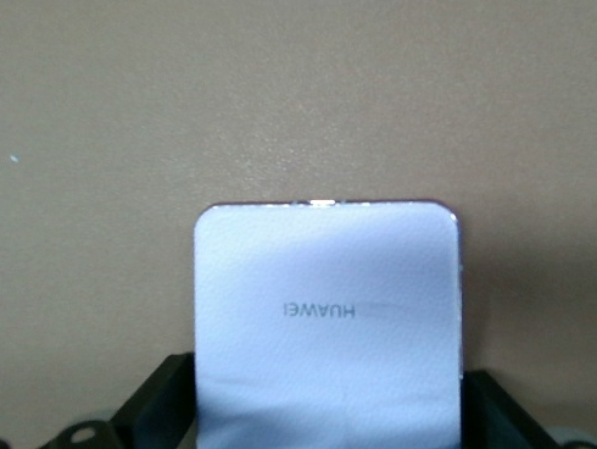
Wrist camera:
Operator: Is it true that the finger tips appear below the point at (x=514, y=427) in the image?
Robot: No.
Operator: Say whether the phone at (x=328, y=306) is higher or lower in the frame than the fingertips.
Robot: Higher.
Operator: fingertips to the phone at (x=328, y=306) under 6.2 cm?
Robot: Yes.
